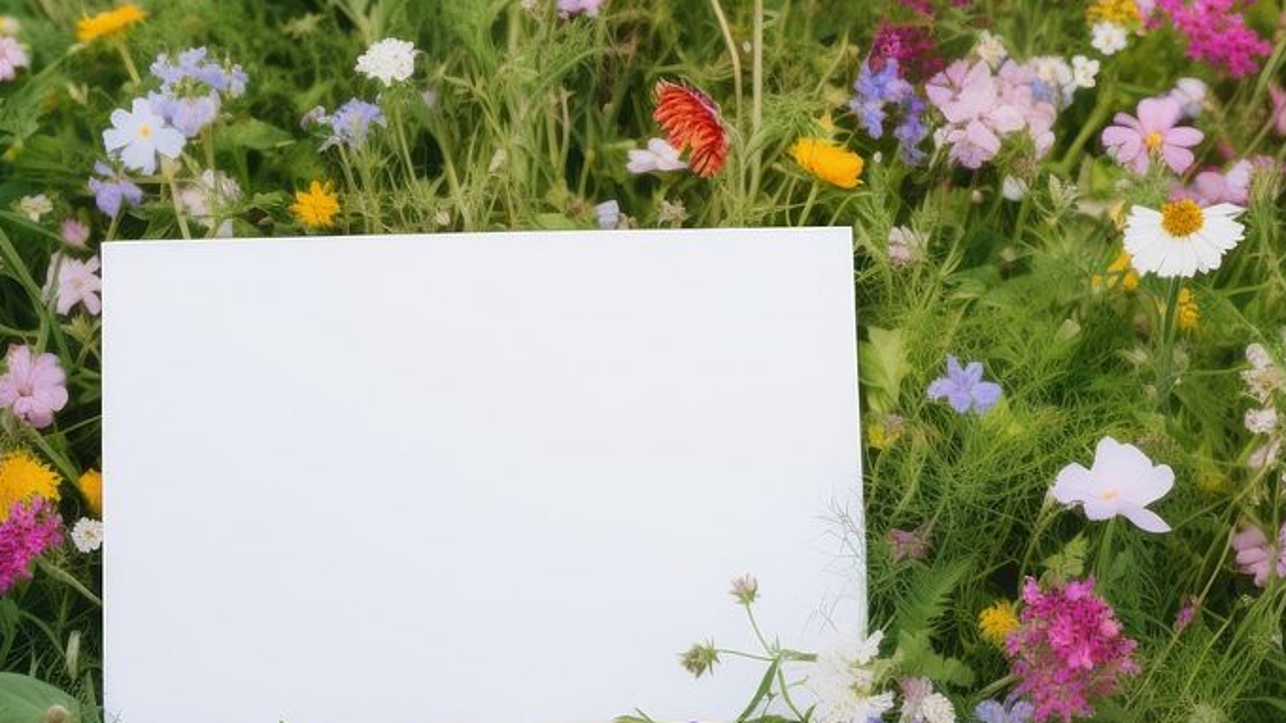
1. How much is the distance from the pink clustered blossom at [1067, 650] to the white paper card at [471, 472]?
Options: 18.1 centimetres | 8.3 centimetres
18.1 centimetres
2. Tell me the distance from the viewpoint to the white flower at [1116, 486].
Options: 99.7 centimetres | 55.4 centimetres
55.4 centimetres
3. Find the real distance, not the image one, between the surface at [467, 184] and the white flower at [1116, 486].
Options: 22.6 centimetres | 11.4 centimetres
22.6 centimetres
